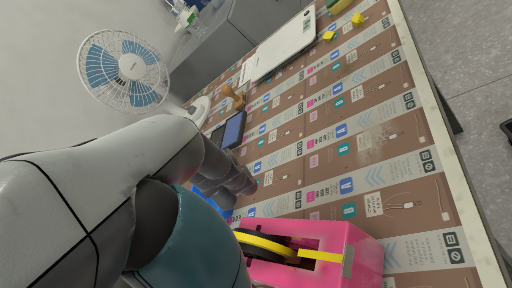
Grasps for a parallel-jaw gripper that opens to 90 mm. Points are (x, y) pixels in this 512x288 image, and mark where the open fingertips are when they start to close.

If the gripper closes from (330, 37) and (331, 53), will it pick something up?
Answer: No

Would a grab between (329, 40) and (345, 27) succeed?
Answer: No

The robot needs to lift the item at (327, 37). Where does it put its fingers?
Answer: [[317, 48], [342, 26]]

